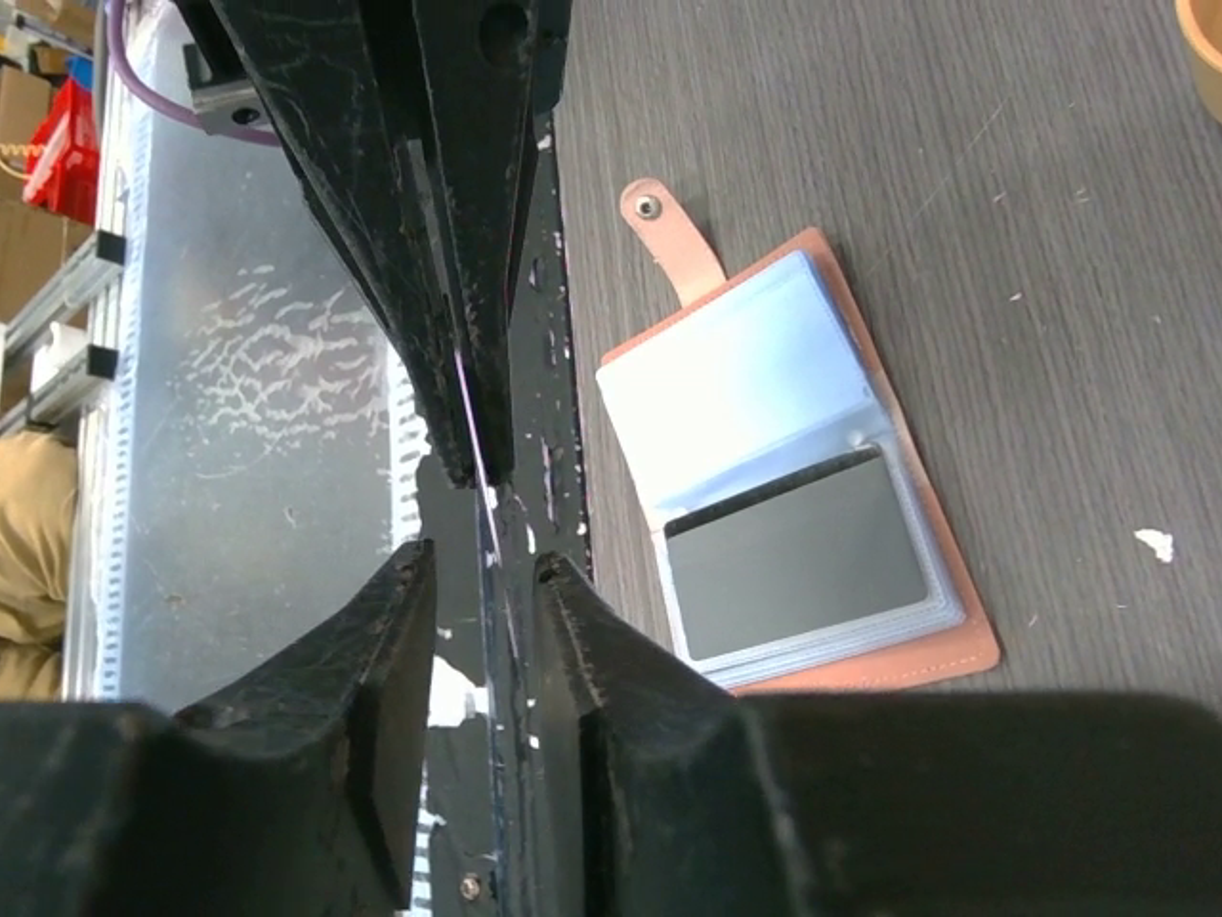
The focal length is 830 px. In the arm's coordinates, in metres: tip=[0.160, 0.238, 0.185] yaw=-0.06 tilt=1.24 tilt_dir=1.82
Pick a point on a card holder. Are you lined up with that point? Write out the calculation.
Card holder: at (814, 574)
Spot straight below the gripper: (814, 616)
Gap right in the picture ≈ 0.000 m
Gap up in the picture ≈ 0.013 m
Picture right, in the arm's axes = (cos(yaw), sin(yaw)) = (cos(-0.06), sin(-0.06)) = (0.998, -0.060)
Picture up, in the arm's axes = (-sin(yaw), cos(yaw)) = (0.060, 0.998)
Move = gap right × picture right + gap up × picture up = 0.000 × (0.998, -0.060) + 0.013 × (0.060, 0.998) = (0.001, 0.013) m
Goal = tip + move = (0.160, 0.238) + (0.001, 0.013) = (0.161, 0.251) m
Length of the move = √(0.001² + 0.013²) = 0.013 m
Lined up (within 0.02 m)? 0.013 < 0.02, so yes
